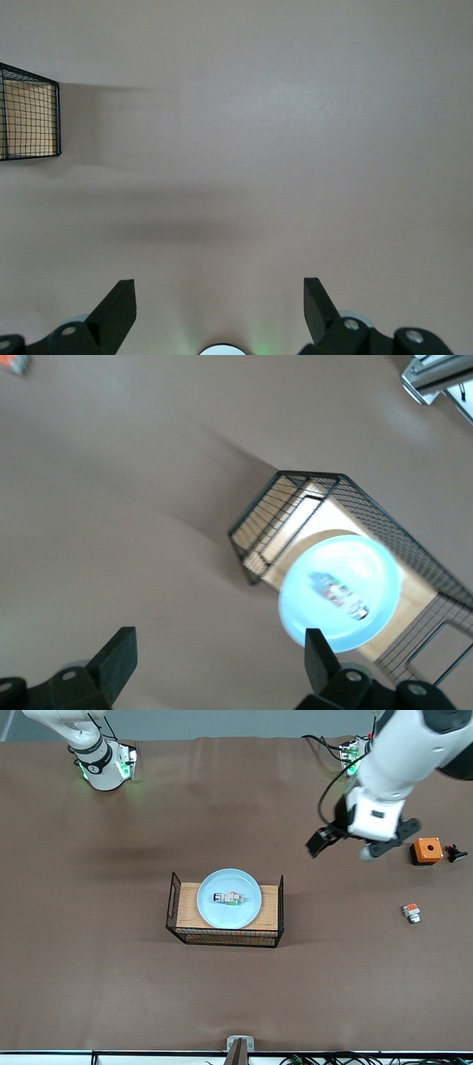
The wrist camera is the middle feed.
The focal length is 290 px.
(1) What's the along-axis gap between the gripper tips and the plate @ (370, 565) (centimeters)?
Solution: ~26.5 cm
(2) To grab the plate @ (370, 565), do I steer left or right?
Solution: Right
